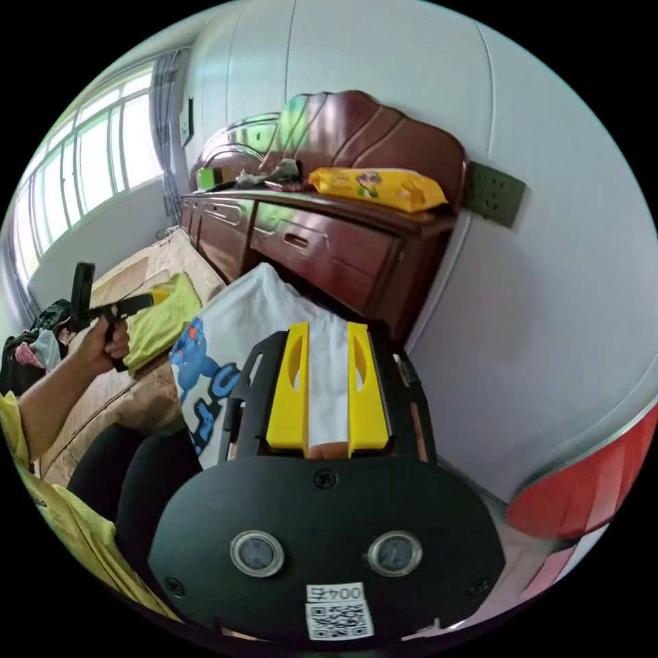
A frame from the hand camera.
closer one (point (173, 342), point (421, 422)) - Point (421, 422).
point (406, 415) depth (from camera) - 2.7 in.
closer to viewer point (188, 288) vs point (388, 385) - Point (388, 385).
distance from camera to point (295, 440) - 2.4 in.
depth reading for point (286, 440) - 2.4 in.
direct distance point (421, 422)–point (388, 385) - 0.8 in.
point (295, 440) / point (173, 342) distance - 29.2 in.
